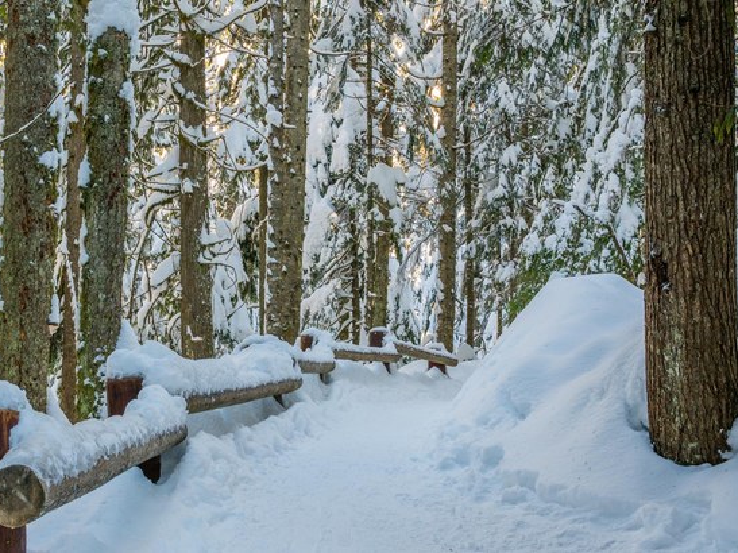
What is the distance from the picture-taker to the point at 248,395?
6057 mm

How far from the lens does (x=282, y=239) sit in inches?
384

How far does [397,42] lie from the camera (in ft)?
56.7

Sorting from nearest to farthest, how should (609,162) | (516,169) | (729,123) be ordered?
(729,123) < (609,162) < (516,169)

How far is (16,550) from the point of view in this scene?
2570 mm

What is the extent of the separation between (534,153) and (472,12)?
4.09m

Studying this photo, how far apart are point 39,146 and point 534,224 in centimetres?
1050

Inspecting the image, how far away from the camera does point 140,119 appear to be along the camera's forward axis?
11924 millimetres

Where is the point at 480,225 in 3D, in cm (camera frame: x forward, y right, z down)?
(1957, 326, -148)

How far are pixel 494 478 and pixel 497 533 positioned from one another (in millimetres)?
1099

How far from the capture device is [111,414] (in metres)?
4.37

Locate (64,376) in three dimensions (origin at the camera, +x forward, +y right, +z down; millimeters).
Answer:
(9675, -4597, 1516)

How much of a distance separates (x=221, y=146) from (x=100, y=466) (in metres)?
11.7

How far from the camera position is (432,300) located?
23806 mm

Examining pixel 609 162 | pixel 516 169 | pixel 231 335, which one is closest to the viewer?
pixel 609 162

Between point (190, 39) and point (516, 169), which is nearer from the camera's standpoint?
point (190, 39)

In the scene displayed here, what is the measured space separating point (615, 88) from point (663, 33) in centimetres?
681

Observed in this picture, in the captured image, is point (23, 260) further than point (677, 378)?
Yes

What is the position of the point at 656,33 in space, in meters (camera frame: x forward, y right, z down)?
(4.54, 1.91, -1.63)

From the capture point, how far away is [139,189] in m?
13.9

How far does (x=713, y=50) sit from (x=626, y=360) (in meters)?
2.32

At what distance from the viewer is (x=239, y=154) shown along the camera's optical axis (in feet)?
42.4
